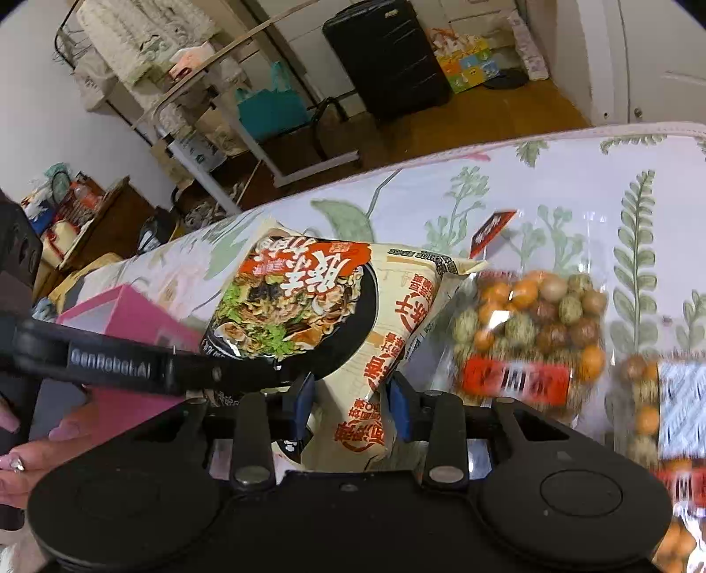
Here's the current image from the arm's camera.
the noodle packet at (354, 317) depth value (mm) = 155
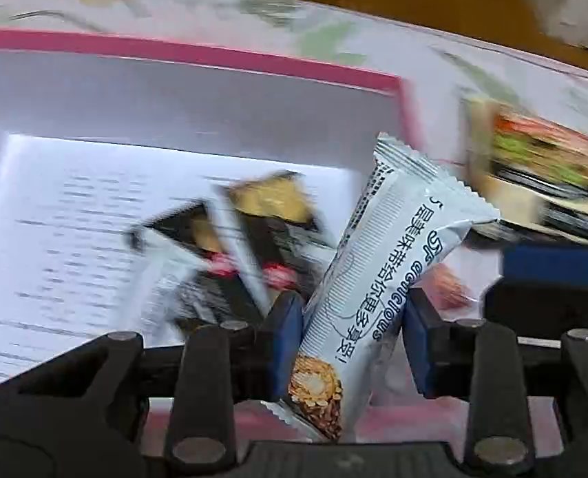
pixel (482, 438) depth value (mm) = 66
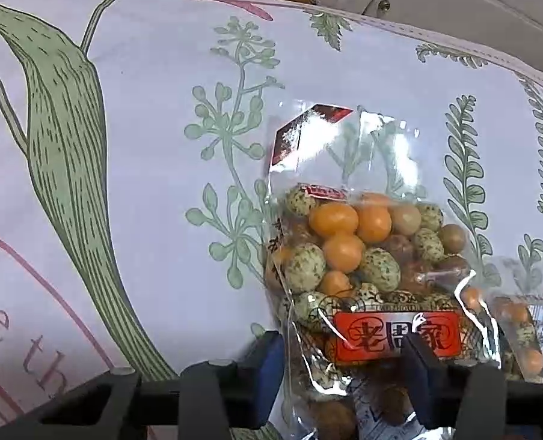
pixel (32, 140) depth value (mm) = 169
